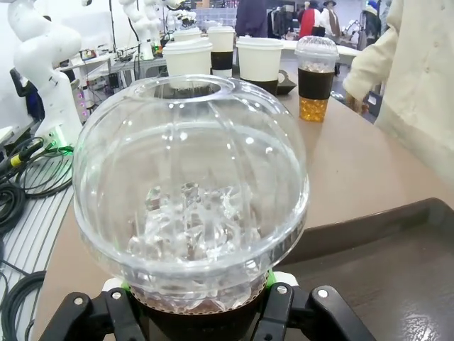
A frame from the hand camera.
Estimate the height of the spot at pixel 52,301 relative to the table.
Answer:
Its height is 0 millimeters.
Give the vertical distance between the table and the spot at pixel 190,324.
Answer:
Its height is 104 millimeters.
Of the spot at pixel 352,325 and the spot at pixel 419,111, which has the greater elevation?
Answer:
It's the spot at pixel 352,325.
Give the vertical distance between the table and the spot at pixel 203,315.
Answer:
It's 111 millimeters up.
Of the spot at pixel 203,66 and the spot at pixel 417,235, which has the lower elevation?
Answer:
The spot at pixel 417,235 is lower.
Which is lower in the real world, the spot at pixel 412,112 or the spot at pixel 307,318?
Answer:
The spot at pixel 412,112 is lower.
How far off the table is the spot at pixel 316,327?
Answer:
Its height is 103 millimeters.
